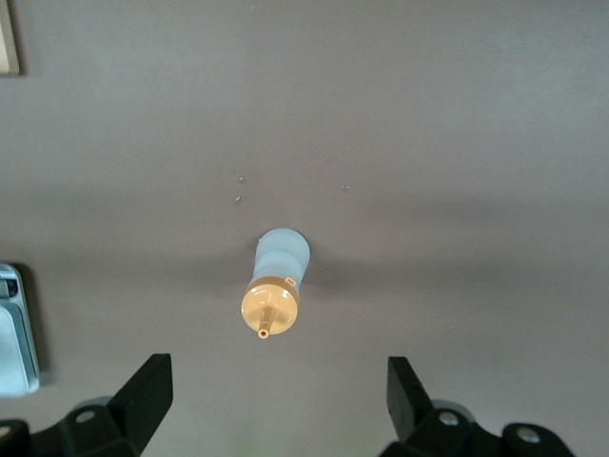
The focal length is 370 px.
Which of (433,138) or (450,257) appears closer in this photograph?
(433,138)

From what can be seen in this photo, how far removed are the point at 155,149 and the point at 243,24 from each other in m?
0.182

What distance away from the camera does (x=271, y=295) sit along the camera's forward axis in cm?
34.0

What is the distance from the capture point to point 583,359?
53.0 cm

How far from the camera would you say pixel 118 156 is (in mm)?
463

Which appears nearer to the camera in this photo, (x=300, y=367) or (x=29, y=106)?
(x=29, y=106)

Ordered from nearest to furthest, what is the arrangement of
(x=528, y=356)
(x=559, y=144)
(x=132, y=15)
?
1. (x=132, y=15)
2. (x=559, y=144)
3. (x=528, y=356)

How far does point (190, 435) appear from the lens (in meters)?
0.587

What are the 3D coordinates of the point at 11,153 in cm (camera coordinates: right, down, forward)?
(-37.6, -9.7, 46.5)

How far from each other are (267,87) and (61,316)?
43.9 cm

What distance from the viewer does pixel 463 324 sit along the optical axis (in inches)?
20.40

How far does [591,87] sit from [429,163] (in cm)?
20.1

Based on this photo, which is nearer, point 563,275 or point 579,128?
point 579,128

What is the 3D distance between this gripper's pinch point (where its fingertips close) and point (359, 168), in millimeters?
334

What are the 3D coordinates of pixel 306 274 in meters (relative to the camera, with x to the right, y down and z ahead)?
(0.000, 0.061, 0.503)

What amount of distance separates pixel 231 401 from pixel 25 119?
1.569 feet

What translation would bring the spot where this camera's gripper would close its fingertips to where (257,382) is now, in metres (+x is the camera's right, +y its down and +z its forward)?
(-0.064, 0.170, 0.391)

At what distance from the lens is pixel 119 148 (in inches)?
18.10

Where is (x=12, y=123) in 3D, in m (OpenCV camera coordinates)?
(-0.366, -0.133, 0.454)

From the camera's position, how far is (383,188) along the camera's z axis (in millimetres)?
466

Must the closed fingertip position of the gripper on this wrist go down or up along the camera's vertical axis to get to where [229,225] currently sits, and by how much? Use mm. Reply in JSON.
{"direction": "up", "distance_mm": 66}

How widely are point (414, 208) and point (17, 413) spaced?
0.687 meters

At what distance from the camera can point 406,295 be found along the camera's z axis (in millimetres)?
508

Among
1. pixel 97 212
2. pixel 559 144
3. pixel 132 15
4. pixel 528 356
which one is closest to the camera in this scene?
pixel 132 15

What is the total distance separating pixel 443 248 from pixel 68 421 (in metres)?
0.459

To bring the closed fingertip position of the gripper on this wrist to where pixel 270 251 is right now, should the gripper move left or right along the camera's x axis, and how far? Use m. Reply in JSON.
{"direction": "left", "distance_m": 0.031}

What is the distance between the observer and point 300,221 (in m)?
0.481
